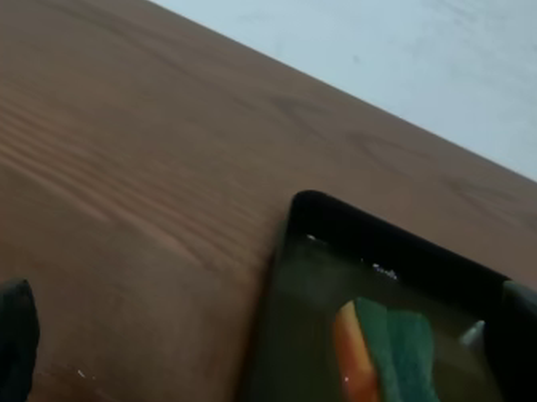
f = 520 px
Is the small rectangular tray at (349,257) still farther away than 100 millimetres along the line the tool tip is pointing? Answer yes or no.
yes
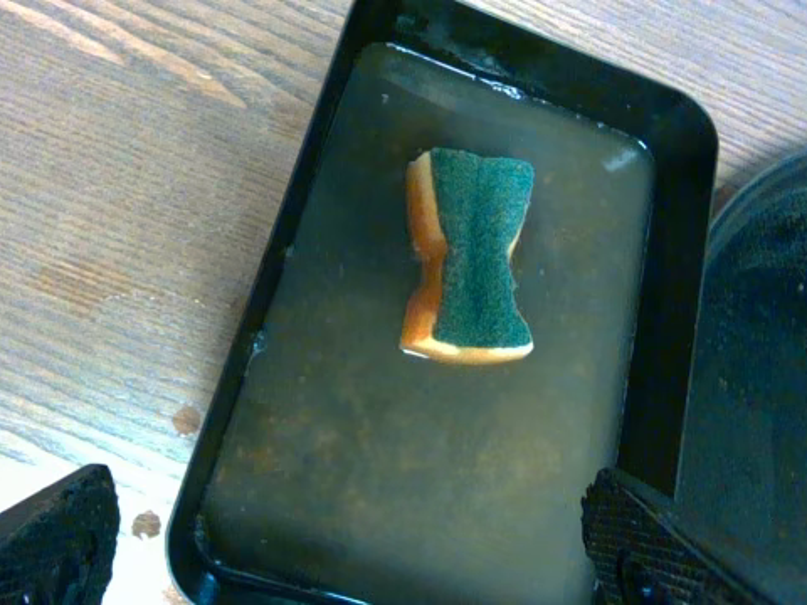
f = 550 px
Is the sponge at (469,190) still farther away than 300 millimetres along the line the tool tip is pointing? Answer yes or no.
no
